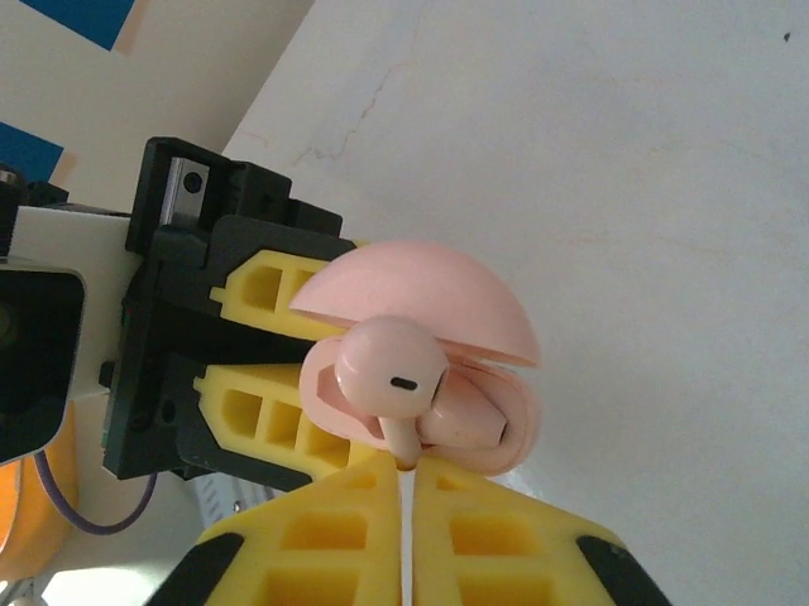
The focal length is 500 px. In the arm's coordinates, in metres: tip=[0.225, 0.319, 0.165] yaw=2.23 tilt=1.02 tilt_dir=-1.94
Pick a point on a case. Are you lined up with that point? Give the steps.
Case: at (521, 423)
Going straight down, the gripper lands at: (645, 482)
Offset right in the image ≈ 0.022 m (measured in the arm's xy plane; from this camera angle, the point appears left of the landing spot)
Offset up in the image ≈ 0.010 m
Image right, in the arm's axes = (cos(yaw), sin(yaw)) = (cos(2.23), sin(2.23)) = (-0.612, 0.790)
Image up, in the arm's axes = (-sin(yaw), cos(yaw)) = (-0.790, -0.612)
Move = offset right × image right + offset up × image up = 0.022 × (-0.612, 0.790) + 0.010 × (-0.790, -0.612) = (-0.021, 0.011) m
New position = tip + move = (0.225, 0.319) + (-0.021, 0.011) = (0.204, 0.330) m
Distance to move = √((-0.021)² + 0.011²) = 0.024 m
Lined up (within 0.02 m)? 0.024 ≥ 0.02, so no
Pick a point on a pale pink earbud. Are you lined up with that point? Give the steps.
Pale pink earbud: at (391, 366)
Going straight down, the gripper lands at: (645, 482)
Offset right in the image ≈ 0.013 m (measured in the arm's xy plane; from this camera angle, the point appears left of the landing spot)
Offset up in the image ≈ 0.017 m
Image right, in the arm's axes = (cos(yaw), sin(yaw)) = (cos(2.23), sin(2.23)) = (-0.612, 0.790)
Image up, in the arm's axes = (-sin(yaw), cos(yaw)) = (-0.790, -0.612)
Move = offset right × image right + offset up × image up = 0.013 × (-0.612, 0.790) + 0.017 × (-0.790, -0.612) = (-0.021, 0.000) m
New position = tip + move = (0.225, 0.319) + (-0.021, 0.000) = (0.204, 0.319) m
Distance to move = √((-0.021)² + 0.000²) = 0.021 m
Lined up (within 0.02 m)? 0.021 ≥ 0.02, so no
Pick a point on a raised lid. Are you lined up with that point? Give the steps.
Raised lid: at (417, 297)
Going straight down, the gripper lands at: (645, 482)
Offset right in the image ≈ 0.017 m (measured in the arm's xy plane; from this camera angle, the point appears left of the landing spot)
Offset up in the image ≈ 0.027 m
Image right, in the arm's axes = (cos(yaw), sin(yaw)) = (cos(2.23), sin(2.23)) = (-0.612, 0.790)
Image up, in the arm's axes = (-sin(yaw), cos(yaw)) = (-0.790, -0.612)
Move = offset right × image right + offset up × image up = 0.017 × (-0.612, 0.790) + 0.027 × (-0.790, -0.612) = (-0.032, -0.003) m
New position = tip + move = (0.225, 0.319) + (-0.032, -0.003) = (0.193, 0.316) m
Distance to move = √((-0.032)² + (-0.003)²) = 0.032 m
Lined up (within 0.02 m)? 0.032 ≥ 0.02, so no
